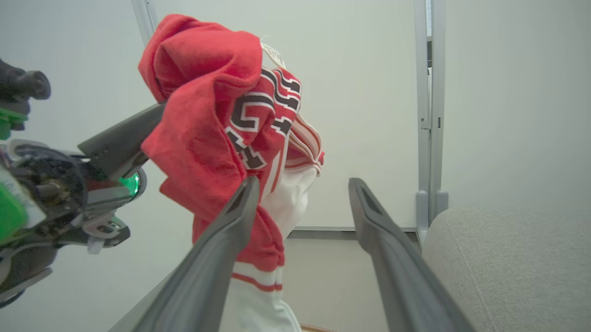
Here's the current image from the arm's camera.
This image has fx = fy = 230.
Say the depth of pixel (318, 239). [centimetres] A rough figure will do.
104 centimetres

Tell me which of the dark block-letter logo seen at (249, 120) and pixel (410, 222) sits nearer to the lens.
the dark block-letter logo seen at (249, 120)

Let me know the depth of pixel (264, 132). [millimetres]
129 millimetres

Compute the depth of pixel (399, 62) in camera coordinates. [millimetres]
726 millimetres

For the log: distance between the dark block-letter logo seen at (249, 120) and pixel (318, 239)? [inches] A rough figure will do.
39 inches

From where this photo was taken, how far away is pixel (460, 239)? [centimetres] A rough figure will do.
42 centimetres

